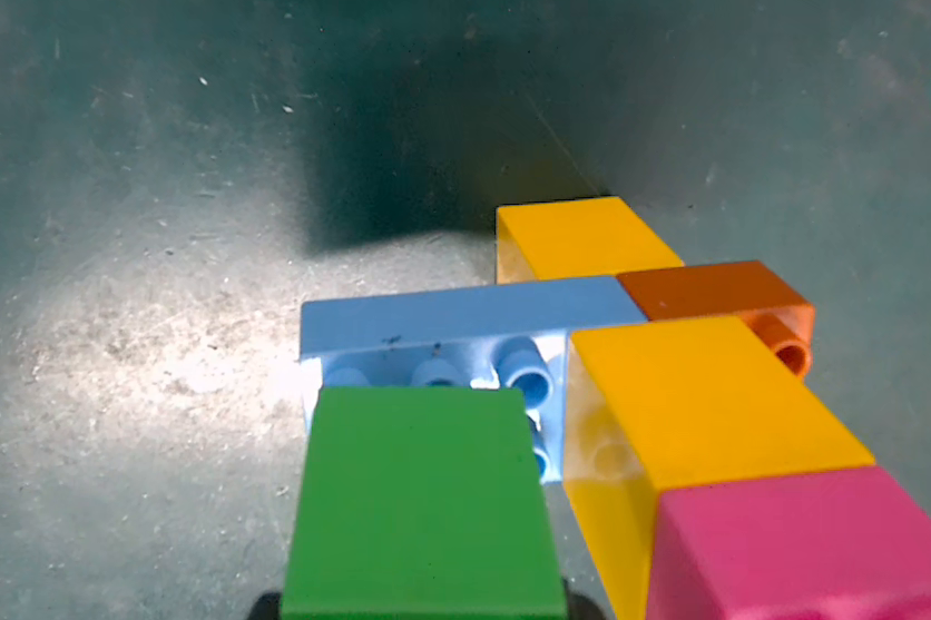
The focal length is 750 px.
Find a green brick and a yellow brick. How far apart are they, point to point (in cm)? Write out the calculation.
Green brick: pixel (423, 608), depth ≈ 8.1 cm
Yellow brick: pixel (691, 409), depth ≈ 11.3 cm
Gap in the image plane ≈ 4.2 cm
Depth gap = 11.3 − 8.1 = 3.2 cm
Straight-line distance = √(gap in the image plane² + depth gap²) = √(4.2² + 3.2²) = 5.3 cm
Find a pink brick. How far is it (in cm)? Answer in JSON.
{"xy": [817, 589], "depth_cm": 8.8}
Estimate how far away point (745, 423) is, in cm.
11.0
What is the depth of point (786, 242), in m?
0.197
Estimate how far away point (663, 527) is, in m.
0.100
